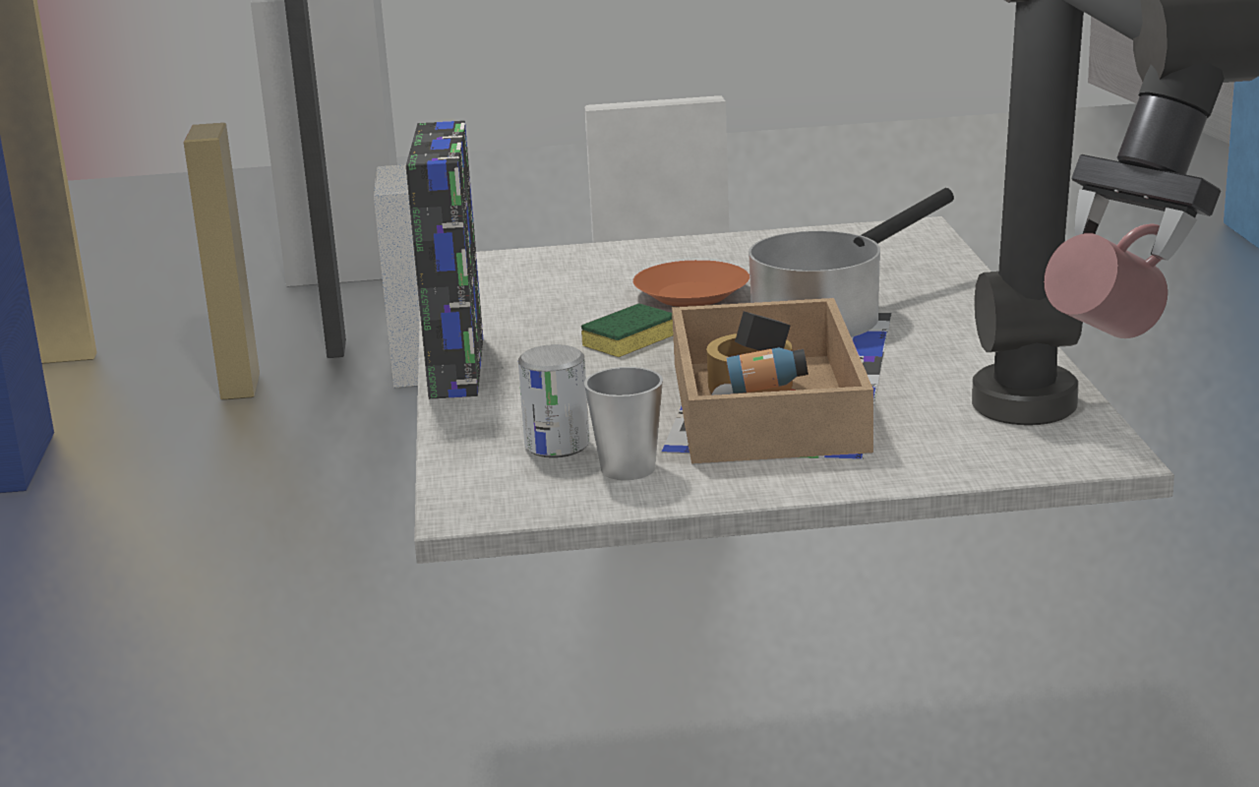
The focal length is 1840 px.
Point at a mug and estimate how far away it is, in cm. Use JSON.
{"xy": [1108, 283], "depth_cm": 169.4}
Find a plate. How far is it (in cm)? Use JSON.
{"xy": [690, 281], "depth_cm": 256.8}
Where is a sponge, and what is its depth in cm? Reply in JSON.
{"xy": [628, 330], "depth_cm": 232.8}
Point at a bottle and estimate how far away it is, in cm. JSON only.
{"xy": [765, 369], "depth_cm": 205.3}
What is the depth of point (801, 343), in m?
2.271
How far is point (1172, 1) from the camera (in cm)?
170.1
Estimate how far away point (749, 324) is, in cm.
212.1
